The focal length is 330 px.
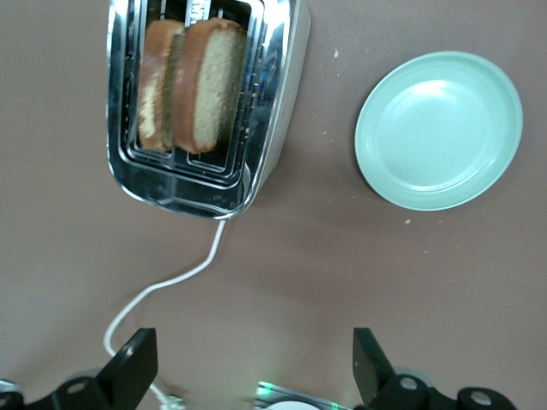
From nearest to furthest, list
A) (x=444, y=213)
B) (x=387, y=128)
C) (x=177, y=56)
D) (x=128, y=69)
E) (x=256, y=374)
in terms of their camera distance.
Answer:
(x=177, y=56) → (x=128, y=69) → (x=387, y=128) → (x=444, y=213) → (x=256, y=374)

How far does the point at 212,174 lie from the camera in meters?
0.313

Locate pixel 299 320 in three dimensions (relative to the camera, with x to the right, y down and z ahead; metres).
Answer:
(0.045, 0.200, 0.574)

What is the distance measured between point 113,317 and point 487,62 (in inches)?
28.22

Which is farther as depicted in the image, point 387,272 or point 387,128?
point 387,272

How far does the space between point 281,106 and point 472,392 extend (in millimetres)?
261

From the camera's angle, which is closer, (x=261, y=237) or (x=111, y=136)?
(x=111, y=136)

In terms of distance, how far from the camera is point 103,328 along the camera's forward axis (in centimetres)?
64.7

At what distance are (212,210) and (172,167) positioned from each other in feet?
0.182

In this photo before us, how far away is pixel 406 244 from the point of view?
1.635 feet

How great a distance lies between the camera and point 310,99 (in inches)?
17.59

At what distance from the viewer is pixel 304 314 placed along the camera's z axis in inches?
22.38

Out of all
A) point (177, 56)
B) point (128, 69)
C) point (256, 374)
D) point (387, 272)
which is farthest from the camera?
point (256, 374)

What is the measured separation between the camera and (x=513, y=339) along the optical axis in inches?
20.77

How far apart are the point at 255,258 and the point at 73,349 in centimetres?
45.7

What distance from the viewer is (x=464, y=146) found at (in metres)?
0.433

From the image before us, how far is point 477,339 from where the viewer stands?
0.537 metres

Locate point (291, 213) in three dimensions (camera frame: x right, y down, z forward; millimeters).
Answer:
(27, 13, 508)

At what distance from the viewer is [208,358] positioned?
636 mm

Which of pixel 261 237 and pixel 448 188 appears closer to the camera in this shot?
pixel 448 188

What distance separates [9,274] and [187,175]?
554 mm

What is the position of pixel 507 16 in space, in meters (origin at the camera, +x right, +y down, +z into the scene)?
(0.272, -0.219, 0.384)

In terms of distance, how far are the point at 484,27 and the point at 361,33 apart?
142mm
